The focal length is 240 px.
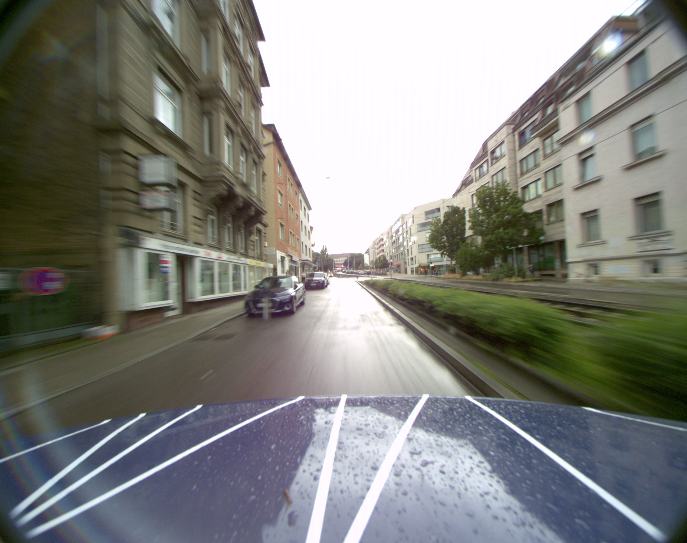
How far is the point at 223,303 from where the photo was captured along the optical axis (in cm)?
1117

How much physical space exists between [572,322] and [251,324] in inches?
407

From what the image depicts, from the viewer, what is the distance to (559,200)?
2191cm

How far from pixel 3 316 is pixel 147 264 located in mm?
2728

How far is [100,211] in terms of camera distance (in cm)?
641

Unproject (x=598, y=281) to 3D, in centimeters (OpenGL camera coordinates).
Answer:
(1702, -51, -1617)

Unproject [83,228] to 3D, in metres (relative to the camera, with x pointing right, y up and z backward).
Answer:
(-6.90, 1.21, -6.37)

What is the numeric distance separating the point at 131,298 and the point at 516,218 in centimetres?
2780

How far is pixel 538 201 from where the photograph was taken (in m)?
25.1

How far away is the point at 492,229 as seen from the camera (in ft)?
83.4

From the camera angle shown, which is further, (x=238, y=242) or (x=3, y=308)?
(x=238, y=242)

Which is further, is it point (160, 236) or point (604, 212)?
point (604, 212)

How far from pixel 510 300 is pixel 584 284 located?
9297 mm

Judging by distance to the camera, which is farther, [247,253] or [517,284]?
[517,284]

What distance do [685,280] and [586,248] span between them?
5.33 m

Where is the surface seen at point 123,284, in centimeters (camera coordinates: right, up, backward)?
(-576, -27, -628)

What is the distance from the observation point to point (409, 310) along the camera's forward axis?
333 inches

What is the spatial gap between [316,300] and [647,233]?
1955 centimetres

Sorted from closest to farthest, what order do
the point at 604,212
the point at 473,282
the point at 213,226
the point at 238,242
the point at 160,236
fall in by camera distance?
the point at 160,236 < the point at 213,226 < the point at 238,242 < the point at 604,212 < the point at 473,282

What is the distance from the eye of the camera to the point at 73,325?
621cm

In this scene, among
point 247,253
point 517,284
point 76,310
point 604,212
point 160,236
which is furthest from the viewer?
point 517,284

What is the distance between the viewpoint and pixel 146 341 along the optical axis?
6085 millimetres

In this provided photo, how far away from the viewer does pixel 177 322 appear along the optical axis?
799 centimetres
